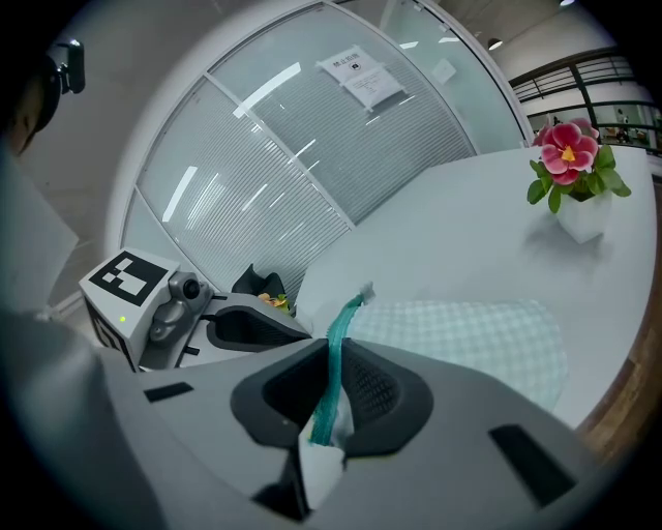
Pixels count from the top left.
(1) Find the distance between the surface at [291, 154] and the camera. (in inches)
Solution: 30.3 in
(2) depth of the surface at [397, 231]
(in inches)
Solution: 18.7 in
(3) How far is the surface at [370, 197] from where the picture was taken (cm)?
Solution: 88.2 cm
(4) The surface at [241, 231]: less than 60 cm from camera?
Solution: No
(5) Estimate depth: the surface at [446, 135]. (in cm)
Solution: 74.0 cm
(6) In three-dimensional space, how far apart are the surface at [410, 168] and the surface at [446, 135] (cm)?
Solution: 40.5 cm
